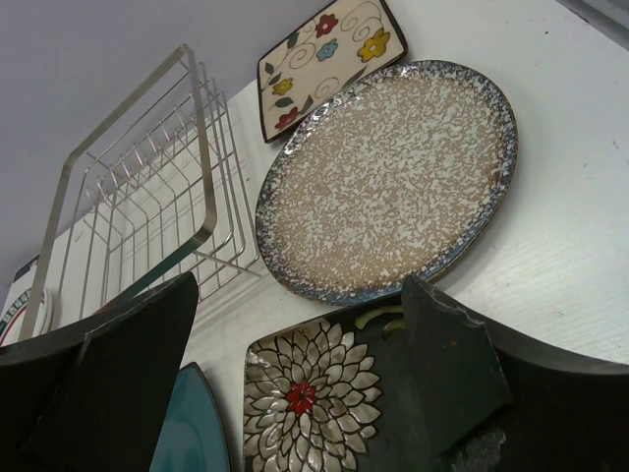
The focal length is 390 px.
the point at (340, 231) observed depth = 15 inches
depth at the point at (67, 210) = 32 inches
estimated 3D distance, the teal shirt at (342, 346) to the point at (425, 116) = not in this picture
can see the speckled grey plate = yes
